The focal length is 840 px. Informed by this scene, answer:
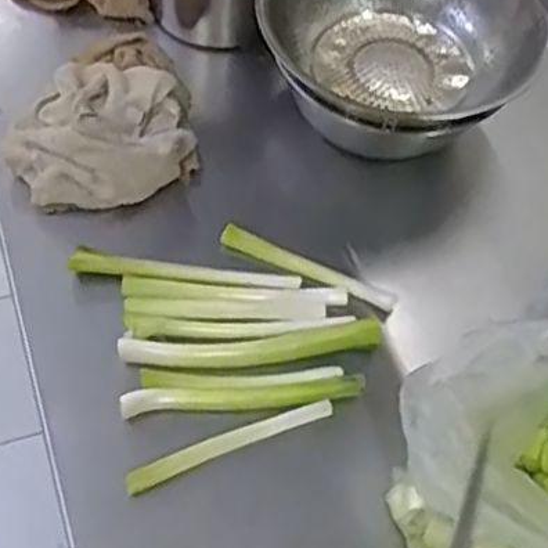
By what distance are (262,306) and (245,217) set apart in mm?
176

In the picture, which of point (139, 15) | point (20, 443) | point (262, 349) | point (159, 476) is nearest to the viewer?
point (159, 476)

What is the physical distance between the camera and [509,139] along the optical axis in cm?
80.5

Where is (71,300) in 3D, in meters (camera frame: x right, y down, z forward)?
(-0.173, 0.023, 0.713)

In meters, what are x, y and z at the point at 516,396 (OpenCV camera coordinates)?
(0.172, 0.087, 0.611)

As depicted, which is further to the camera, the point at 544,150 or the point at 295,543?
the point at 544,150

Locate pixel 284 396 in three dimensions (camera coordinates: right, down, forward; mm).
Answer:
(8, 98, 681)

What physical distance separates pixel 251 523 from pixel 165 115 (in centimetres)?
37.8

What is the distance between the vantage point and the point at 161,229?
2.612 ft

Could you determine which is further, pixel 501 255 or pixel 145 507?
pixel 501 255

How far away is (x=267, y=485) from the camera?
675 millimetres

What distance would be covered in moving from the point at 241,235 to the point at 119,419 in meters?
0.201

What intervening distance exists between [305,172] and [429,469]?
1.214ft

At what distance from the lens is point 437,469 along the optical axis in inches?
23.16

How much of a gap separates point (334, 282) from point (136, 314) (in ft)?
0.571

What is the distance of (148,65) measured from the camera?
0.848 metres

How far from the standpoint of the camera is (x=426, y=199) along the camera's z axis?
82.8cm

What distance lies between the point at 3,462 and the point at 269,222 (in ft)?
2.873

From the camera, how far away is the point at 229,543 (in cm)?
67.5

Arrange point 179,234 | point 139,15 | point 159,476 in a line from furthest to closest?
point 139,15 > point 179,234 > point 159,476

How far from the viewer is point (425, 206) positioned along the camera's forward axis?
82.9 centimetres

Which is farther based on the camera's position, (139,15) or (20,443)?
(20,443)

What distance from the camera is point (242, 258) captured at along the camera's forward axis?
0.752 meters
